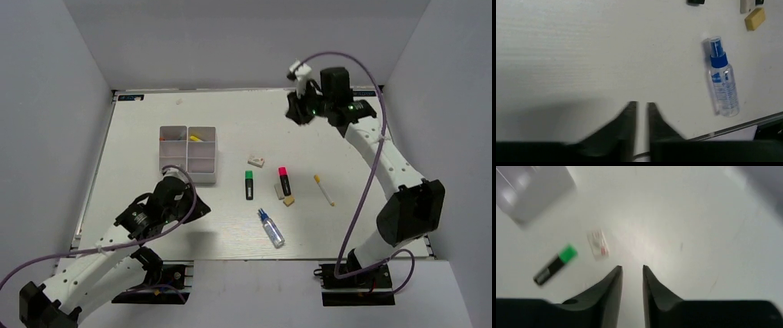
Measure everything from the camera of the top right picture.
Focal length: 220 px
the glue bottle at (722, 77) left-right offset relative to the gripper (m; positive means right) ... +0.109
forward reach from the jaw tips to the glue bottle at (722, 77) (m) ... 0.124
